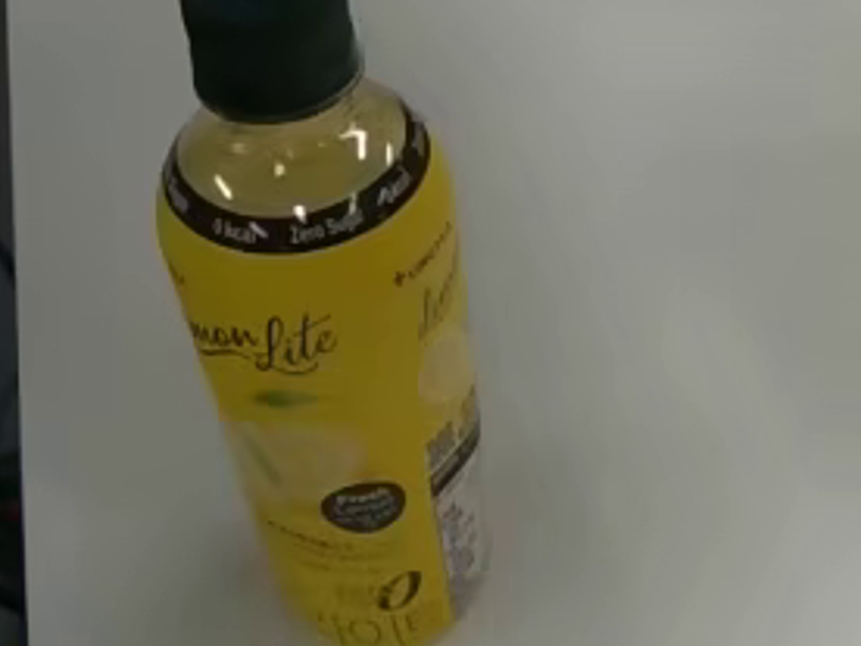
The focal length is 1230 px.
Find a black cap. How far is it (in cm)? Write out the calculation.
Location: (257, 26)
Edges: (189, 39), (346, 12)
Apparent size = √((346 - 189)² + (39 - 12)²) = 159 px
True size ≈ 2.8 cm
Depth = focal length · true size / apparent size = 1230 · 2.8 / 159 = 21.7 cm
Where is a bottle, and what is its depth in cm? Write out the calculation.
Location: (310, 248)
Edges: (186, 311), (461, 272)
Apparent size = √((461 - 186)² + (311 - 272)²) = 278 px
True size ≈ 5.8 cm
Depth = focal length · true size / apparent size = 1230 · 5.8 / 278 = 25.7 cm
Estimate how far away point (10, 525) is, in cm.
100.9
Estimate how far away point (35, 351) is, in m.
0.428
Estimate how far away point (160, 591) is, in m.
0.364
